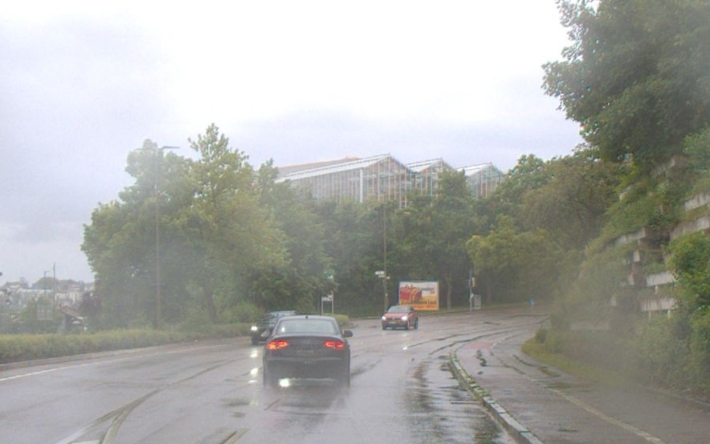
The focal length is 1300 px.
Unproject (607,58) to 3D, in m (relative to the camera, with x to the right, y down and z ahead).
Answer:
(6.72, -4.13, 35.01)

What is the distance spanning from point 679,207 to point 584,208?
2227 centimetres

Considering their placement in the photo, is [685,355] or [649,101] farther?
[649,101]

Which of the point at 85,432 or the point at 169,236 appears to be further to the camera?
the point at 169,236

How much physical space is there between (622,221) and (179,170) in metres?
29.1

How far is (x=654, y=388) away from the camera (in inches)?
837

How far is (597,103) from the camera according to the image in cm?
3544

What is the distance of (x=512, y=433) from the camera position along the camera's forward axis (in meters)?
15.6

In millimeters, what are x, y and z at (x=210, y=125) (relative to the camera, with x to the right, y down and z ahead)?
(-7094, -4454, 63733)

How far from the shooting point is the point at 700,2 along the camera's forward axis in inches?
1191

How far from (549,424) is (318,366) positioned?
9.78 m

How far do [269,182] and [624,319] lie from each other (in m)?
46.4

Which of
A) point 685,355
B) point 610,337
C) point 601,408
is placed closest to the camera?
point 601,408

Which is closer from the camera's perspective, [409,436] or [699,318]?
[409,436]

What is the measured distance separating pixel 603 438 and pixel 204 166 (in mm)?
50015

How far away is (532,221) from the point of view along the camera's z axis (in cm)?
5303

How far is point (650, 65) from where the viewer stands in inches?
1359

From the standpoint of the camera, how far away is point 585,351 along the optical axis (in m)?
36.2

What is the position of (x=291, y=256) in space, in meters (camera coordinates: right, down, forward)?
(-3.34, 1.74, 68.17)

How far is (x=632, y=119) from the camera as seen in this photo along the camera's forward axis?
114 feet

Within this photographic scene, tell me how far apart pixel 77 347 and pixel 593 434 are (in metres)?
26.5

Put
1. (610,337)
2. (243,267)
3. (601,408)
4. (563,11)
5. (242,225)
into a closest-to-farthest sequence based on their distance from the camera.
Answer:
(601,408) < (610,337) < (563,11) < (242,225) < (243,267)

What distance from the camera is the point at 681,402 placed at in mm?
18748
